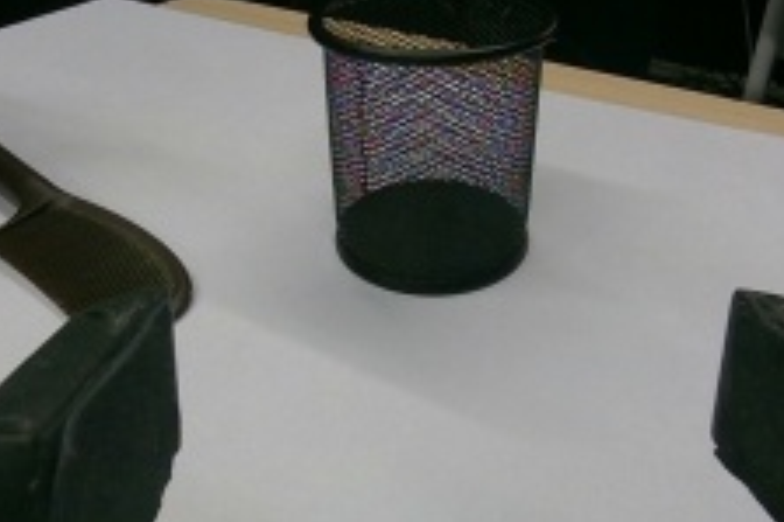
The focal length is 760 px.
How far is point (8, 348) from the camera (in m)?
0.29
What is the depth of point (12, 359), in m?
0.28
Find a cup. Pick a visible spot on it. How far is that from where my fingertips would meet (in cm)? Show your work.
Where the fingertips would meet: pixel (440, 330), depth ≈ 11.2 cm
Cup: pixel (460, 92), depth ≈ 25.4 cm
Forward = object depth − fingertip depth = 25.4 − 11.2 = 14.2 cm
Right of the fingertips ≈ 1.8 cm
Down from the fingertips ≈ -7.1 cm
Straight-line distance = √(forward² + right² + down²) = √(14.2² + 1.8² + (-7.1)²) = 16.0 cm
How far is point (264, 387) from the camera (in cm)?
26.6
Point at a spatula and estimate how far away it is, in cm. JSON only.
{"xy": [75, 246], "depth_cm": 32.5}
